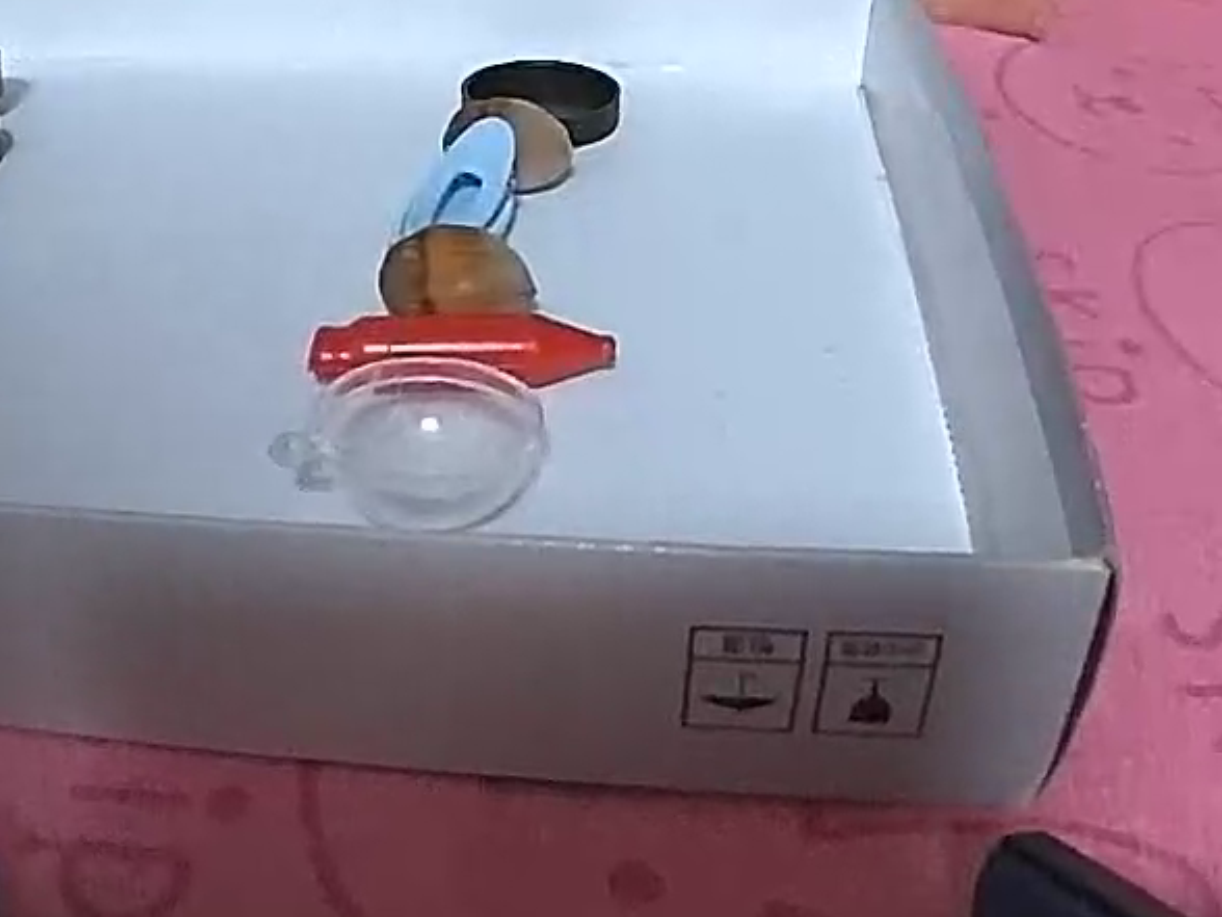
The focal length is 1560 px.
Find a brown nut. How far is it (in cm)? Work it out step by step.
Location: (439, 269)
Edge pixels: (378, 272), (526, 269)
Size in the image = √((526 - 378)² + (272 - 269)²) = 148 px
Real size ≈ 2.3 cm
Distance = focal length · real size / size in the image = 1560 · 2.3 / 148 = 24.2 cm
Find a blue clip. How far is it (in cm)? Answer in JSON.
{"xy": [474, 175], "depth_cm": 27.3}
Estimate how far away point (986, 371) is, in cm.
21.3
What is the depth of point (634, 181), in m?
0.298
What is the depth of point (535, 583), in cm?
15.6
